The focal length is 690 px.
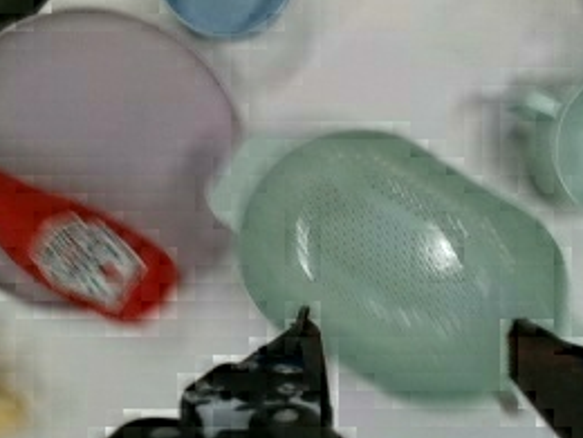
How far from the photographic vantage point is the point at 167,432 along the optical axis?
102 millimetres

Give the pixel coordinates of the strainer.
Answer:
(400, 263)

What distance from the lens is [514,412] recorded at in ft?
1.891

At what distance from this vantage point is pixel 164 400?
57.8 cm

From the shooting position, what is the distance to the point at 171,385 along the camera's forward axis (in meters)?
0.578
